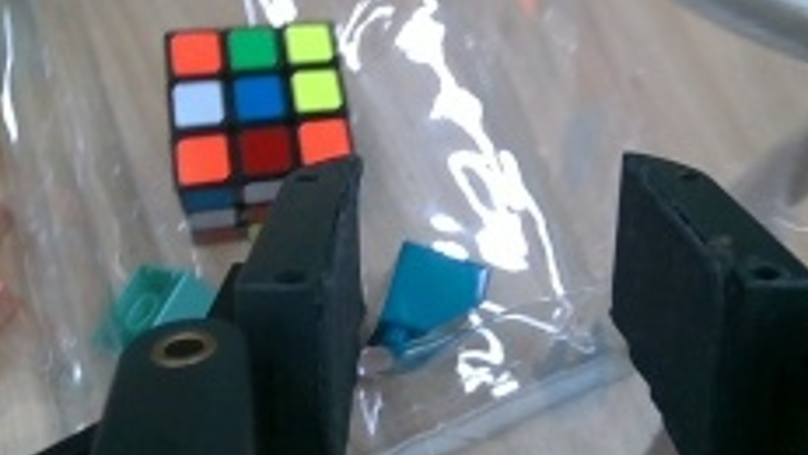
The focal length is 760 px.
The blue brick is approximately 1.0 inches in width.
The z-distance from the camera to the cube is 9.3 inches.
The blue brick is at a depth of 9.9 inches.
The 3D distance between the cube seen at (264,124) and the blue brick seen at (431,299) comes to 3.1 inches.
